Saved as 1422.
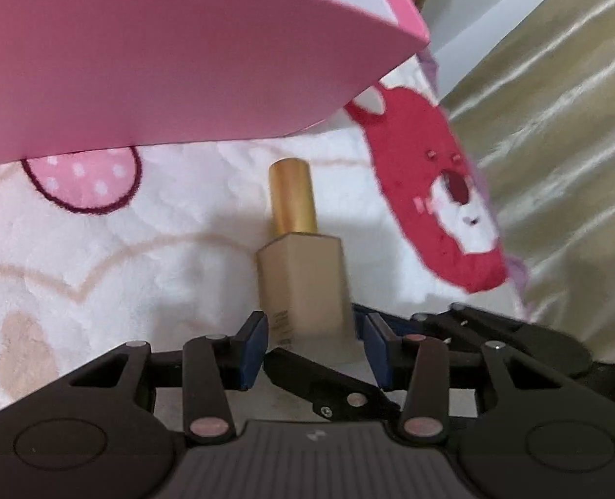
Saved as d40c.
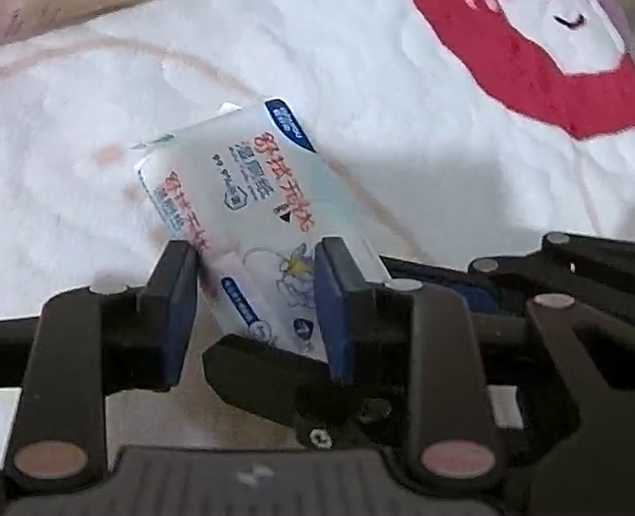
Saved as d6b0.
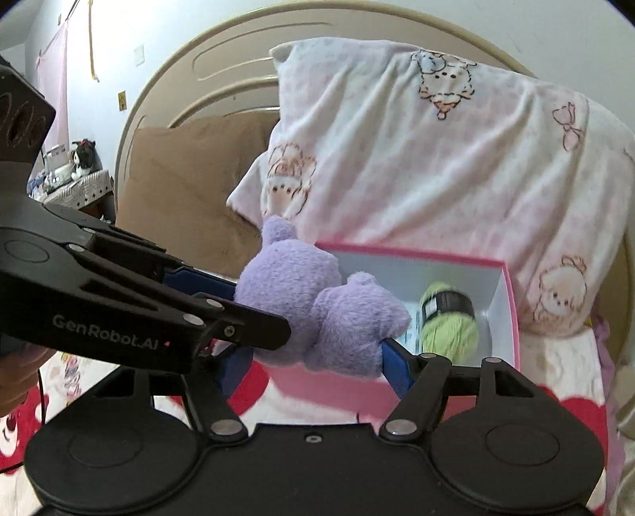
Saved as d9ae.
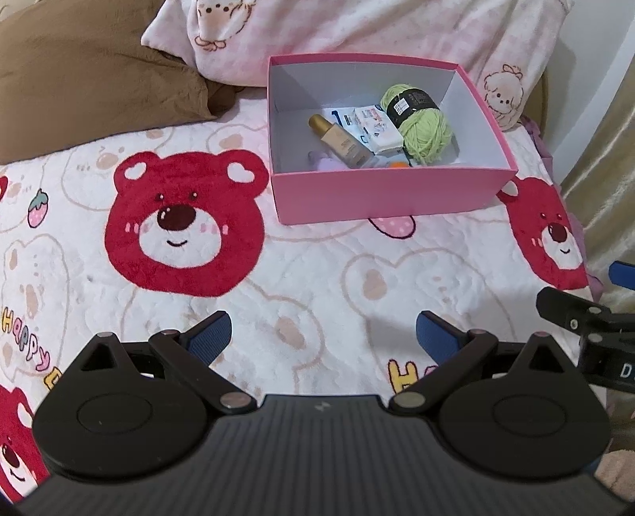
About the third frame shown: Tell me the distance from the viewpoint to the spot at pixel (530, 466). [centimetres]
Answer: Approx. 3.4 cm
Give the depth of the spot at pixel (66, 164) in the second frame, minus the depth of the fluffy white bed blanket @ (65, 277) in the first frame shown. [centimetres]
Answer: 6.4 cm
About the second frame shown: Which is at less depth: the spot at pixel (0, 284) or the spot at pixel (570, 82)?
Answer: The spot at pixel (0, 284)
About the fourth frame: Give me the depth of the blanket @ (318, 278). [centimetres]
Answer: Approx. 32.8 cm
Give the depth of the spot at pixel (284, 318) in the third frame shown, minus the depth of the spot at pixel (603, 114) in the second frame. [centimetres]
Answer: -19.5 cm
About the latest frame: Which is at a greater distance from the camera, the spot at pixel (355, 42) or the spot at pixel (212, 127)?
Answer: The spot at pixel (212, 127)
